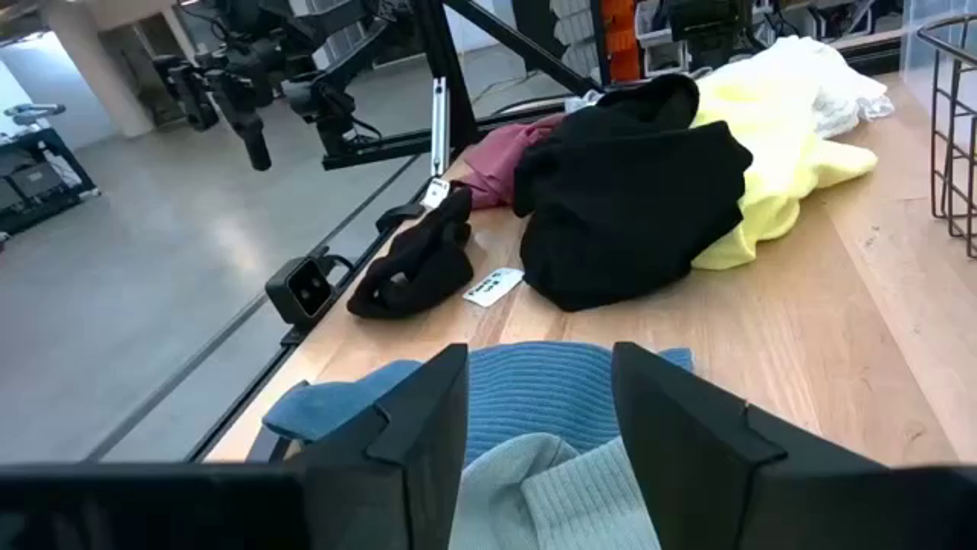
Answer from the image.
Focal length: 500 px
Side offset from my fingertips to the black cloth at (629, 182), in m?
0.086 meters to the right
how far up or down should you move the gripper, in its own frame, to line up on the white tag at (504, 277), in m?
0.094 meters down
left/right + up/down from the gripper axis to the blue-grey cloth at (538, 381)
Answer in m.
0.016 meters to the right; 0.098 meters down
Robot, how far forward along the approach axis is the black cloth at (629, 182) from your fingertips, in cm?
25.0 centimeters
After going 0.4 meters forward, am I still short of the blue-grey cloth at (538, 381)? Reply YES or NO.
NO
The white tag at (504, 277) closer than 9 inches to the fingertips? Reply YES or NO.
NO
